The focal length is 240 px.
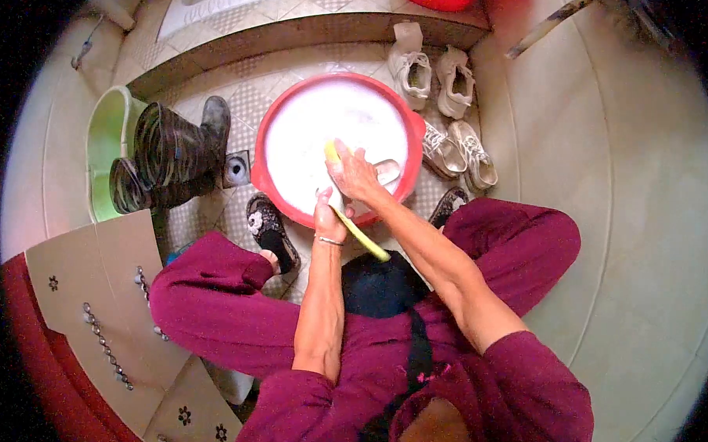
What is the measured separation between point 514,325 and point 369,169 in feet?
1.156

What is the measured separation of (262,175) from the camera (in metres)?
0.555

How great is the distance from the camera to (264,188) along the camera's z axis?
1.826 feet

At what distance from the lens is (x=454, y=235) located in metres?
0.539

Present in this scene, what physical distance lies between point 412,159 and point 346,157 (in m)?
0.211

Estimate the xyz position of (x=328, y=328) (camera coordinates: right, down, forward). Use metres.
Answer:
(-0.041, 0.166, 0.343)

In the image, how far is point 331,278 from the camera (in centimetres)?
39.4

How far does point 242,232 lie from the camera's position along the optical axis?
0.705 m

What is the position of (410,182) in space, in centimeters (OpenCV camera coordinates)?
(13.8, -9.7, 57.4)

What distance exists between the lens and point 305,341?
323 millimetres

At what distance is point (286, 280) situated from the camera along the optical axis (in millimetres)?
748

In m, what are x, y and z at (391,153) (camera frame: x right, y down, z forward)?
(0.094, -0.174, 0.596)

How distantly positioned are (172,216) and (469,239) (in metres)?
0.936

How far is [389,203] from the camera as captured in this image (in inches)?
15.03

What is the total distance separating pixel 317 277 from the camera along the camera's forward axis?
38.4cm
